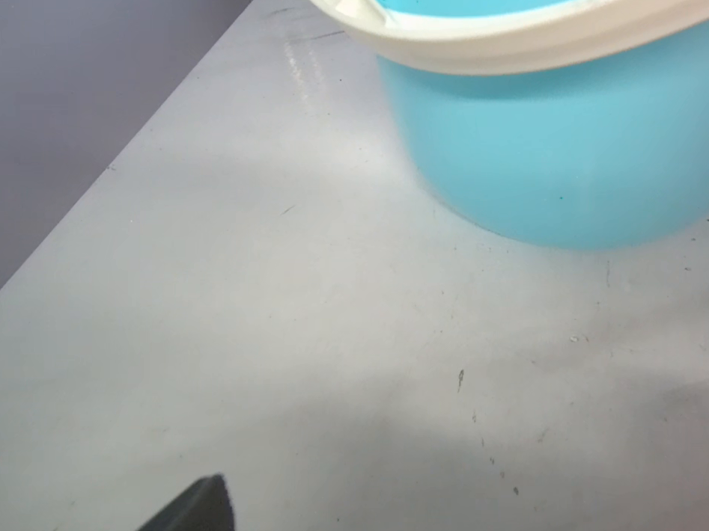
Input: What's the distance from my viewpoint to the surface at 703,472? Round it.
Output: Around 0.13 metres
Input: What distance is the surface at 285,175 from the camera at? Round it.
Output: Around 0.26 metres
Input: Guess how far the surface at 20,255 is from the lens. Round it.
Output: Around 0.28 metres
Input: What's the camera's distance to the surface at 499,223? Round it.
Output: Around 0.19 metres
Input: How much distance lies between the surface at 433,373 and the surface at 99,474, point to point? Round it.
Output: Around 0.11 metres
Input: The surface at 99,474 — depth? Round it.
Output: Around 0.19 metres
Input: The surface at 467,523 vs the surface at 433,373: is the first one nearer the camera?
Output: Yes
